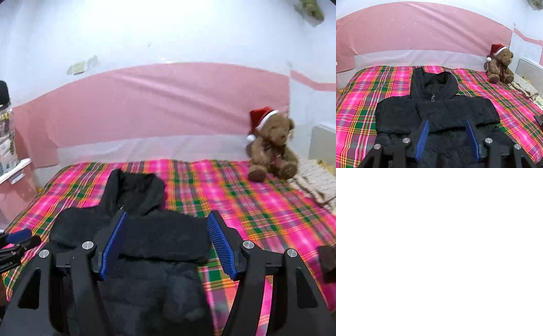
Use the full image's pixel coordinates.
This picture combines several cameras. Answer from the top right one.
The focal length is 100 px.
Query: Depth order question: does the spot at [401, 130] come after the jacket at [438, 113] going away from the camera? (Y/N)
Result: N
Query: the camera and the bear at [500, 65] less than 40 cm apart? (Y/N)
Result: N
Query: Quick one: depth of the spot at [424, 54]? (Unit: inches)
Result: The spot at [424, 54] sits about 35.5 in away.
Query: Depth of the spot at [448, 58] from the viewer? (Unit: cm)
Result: The depth is 97.2 cm.
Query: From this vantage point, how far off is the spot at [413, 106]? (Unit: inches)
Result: Roughly 14.7 in from the viewpoint.
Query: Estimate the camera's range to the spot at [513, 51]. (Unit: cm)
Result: I'd say 107.6 cm.
